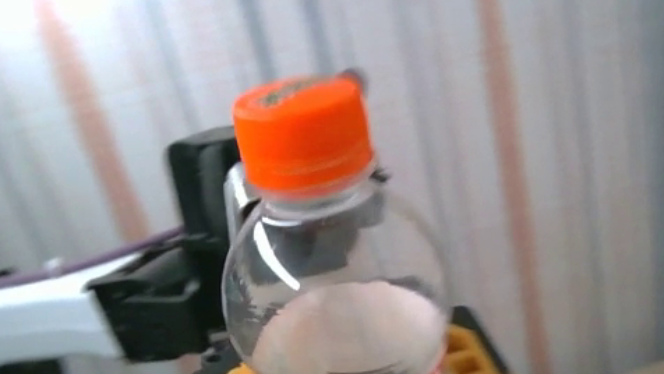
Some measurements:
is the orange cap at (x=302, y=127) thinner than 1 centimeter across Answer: No
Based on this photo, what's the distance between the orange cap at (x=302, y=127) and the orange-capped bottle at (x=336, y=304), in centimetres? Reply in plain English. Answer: Best guess: 4.1 centimeters.
